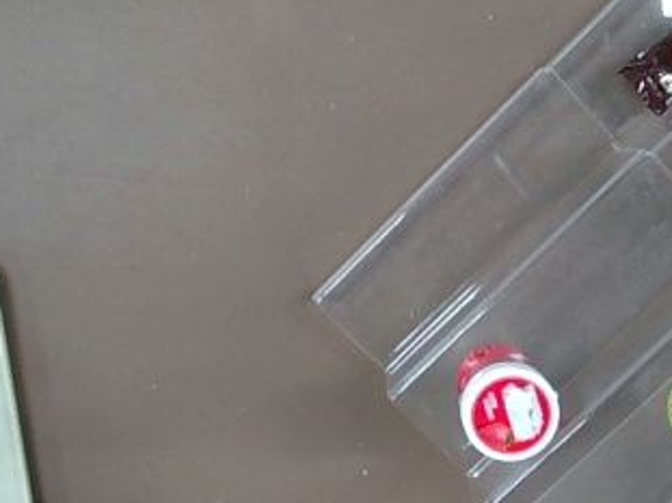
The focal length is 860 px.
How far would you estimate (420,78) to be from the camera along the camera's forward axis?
1.942 ft

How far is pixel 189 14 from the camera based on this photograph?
23.83 inches

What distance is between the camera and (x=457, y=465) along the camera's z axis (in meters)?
0.61

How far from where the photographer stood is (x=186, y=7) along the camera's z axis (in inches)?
23.82

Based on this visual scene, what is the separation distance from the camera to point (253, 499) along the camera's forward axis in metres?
0.63

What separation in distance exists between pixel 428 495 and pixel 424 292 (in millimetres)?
150

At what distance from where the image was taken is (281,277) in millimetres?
613

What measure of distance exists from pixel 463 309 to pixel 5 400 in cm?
33.7

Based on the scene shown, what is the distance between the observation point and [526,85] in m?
0.58

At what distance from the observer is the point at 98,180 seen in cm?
62.2

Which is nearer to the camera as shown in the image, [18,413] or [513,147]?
[513,147]

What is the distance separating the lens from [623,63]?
1.866 feet

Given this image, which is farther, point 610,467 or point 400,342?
point 400,342

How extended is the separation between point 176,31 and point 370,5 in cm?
13.2

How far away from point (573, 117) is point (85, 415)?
0.41 metres

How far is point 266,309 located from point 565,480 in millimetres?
241

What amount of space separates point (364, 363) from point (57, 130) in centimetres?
26.5

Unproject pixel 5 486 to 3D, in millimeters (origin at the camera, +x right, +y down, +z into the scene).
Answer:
(-242, 174, 646)

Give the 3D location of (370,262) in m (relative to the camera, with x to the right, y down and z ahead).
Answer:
(0.025, 0.008, 0.602)

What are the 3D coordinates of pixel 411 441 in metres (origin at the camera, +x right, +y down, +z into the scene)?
(0.054, 0.138, 0.611)
